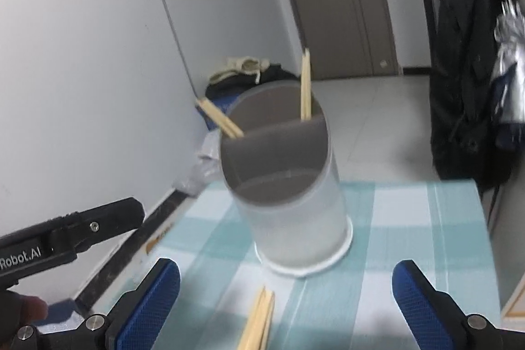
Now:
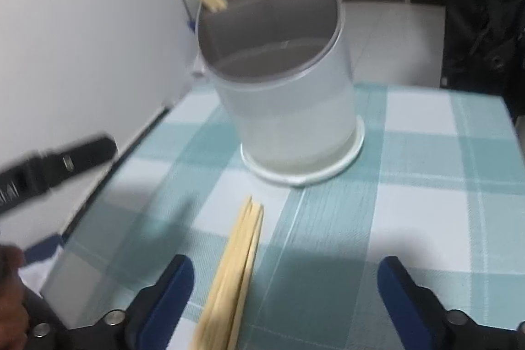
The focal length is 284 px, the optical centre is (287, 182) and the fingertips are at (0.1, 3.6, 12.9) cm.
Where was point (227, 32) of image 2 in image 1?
[244, 160]
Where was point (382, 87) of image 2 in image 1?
[371, 185]
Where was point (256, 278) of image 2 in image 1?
[270, 348]
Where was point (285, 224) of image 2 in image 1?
[291, 307]
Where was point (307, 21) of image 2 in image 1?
[305, 153]
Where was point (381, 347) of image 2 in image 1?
out of view
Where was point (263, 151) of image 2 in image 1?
[273, 252]
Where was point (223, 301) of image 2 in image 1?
out of view
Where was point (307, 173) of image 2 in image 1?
[308, 267]
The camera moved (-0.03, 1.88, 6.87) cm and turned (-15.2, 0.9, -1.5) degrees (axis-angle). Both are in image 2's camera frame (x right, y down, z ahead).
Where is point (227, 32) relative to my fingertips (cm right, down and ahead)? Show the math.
Match in image 1: (244, 160)
Lens distortion: too large to triangulate
Estimated depth ≈ 19.6 cm
Right of the camera ≈ -4.7 cm
Down from the camera ≈ -11.7 cm
Offset = (right, down, depth) − fingertips = (-4.7, -11.7, 19.6) − (0.1, 3.6, 12.9) = (-4.8, -15.3, 6.7) cm
Between the fingers? no
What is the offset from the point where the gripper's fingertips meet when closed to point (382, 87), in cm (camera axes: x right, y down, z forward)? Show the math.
Match in image 1: (371, 185)
Lens distortion: too large to triangulate
Estimated depth ≈ 31.4 cm
Right of the camera ≈ 11.4 cm
Down from the camera ≈ -11.4 cm
Offset = (right, down, depth) − fingertips = (11.4, -11.4, 31.4) − (0.1, 3.6, 12.9) = (11.3, -15.0, 18.5) cm
Between the fingers? no
